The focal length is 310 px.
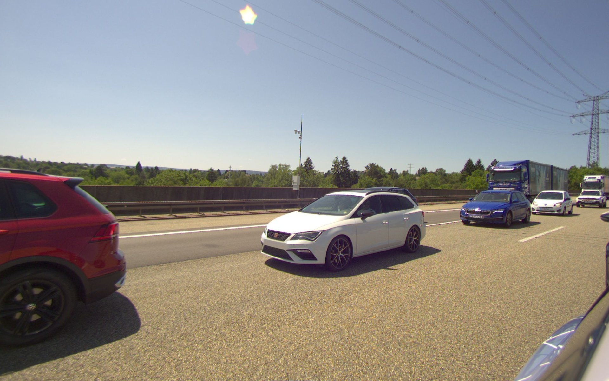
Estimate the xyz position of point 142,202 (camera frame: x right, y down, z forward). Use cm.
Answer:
(-694, 67, 1382)

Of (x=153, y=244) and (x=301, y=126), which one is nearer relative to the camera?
(x=153, y=244)

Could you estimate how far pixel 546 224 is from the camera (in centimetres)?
1326

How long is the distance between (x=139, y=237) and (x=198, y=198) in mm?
7782

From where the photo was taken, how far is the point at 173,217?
46.5ft

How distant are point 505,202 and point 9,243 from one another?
14669mm

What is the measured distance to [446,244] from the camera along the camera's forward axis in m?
8.43

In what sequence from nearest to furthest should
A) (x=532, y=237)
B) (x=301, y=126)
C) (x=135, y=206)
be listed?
(x=532, y=237) → (x=135, y=206) → (x=301, y=126)

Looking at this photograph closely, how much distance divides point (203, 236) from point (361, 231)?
526 cm

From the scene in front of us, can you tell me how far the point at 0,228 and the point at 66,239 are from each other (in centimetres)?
50

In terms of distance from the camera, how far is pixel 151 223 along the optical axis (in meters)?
12.7

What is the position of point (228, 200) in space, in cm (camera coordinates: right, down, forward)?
(-377, 69, 1648)

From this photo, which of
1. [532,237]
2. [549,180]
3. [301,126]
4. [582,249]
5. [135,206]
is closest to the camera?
[582,249]

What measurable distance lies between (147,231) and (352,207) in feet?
23.6

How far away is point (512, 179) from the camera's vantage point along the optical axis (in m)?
25.9

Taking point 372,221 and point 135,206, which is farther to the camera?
point 135,206

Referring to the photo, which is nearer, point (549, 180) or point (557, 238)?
point (557, 238)

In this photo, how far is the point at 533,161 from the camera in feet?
88.3

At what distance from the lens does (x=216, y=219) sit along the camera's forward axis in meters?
14.4

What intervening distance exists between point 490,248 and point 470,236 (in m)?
1.89

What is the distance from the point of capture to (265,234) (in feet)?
20.2

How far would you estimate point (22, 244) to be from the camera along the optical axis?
114 inches

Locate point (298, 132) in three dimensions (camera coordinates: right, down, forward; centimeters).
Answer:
(-15, -342, 2063)
